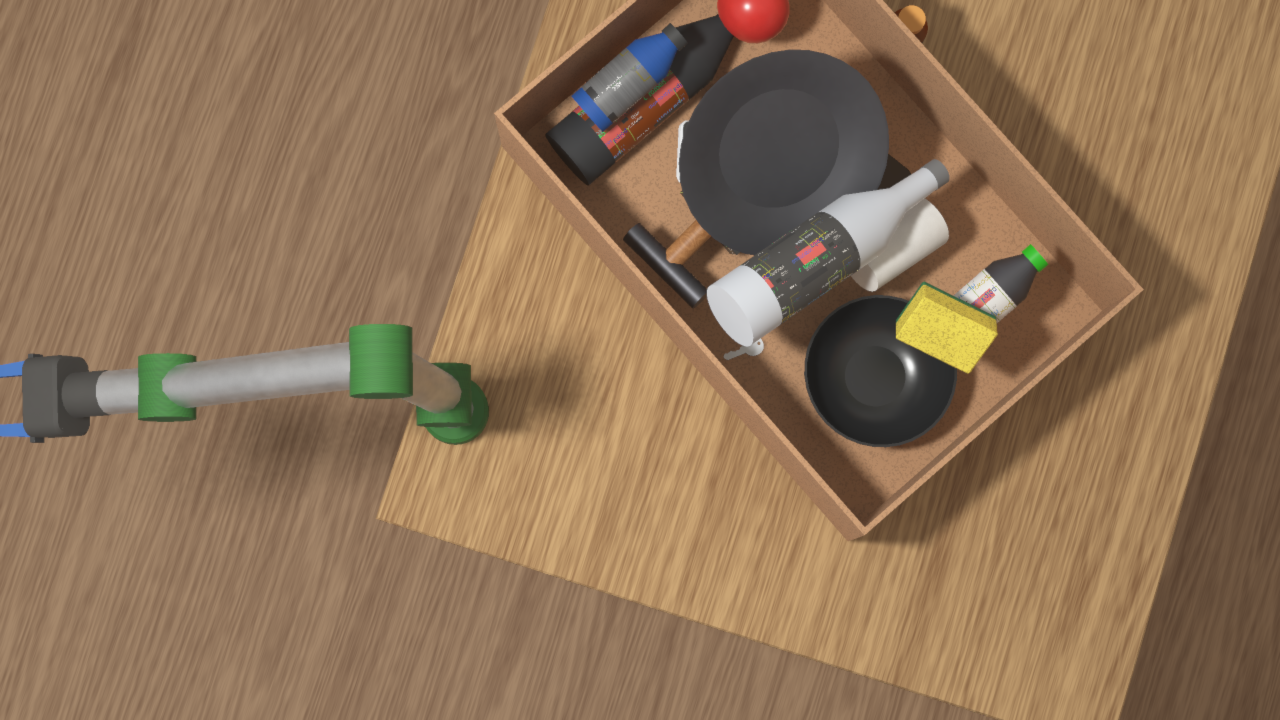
Estimate depth: the cup seen at column 906, row 246.
(A) 2.46 meters
(B) 1.42 meters
(A)
Would the bottle seen at column 815, row 256 be more than 6 meters from the camera in this shot?
(A) Yes
(B) No
(B)
what depth is the key seen at column 747, row 350 at
(A) 2.55 meters
(B) 3.81 meters
(C) 1.70 meters
(D) 5.69 meters
(A)
What's the depth to the point at column 606, row 167?
(A) 4.31 meters
(B) 2.53 meters
(B)
Checking: how far is the point at column 367, row 655 from my camera right now?
(A) 3.35 meters
(B) 5.01 meters
(A)
Would you say the sponge seen at column 946, row 327 sits under 1 meter away from the camera?
(A) No
(B) Yes
(A)
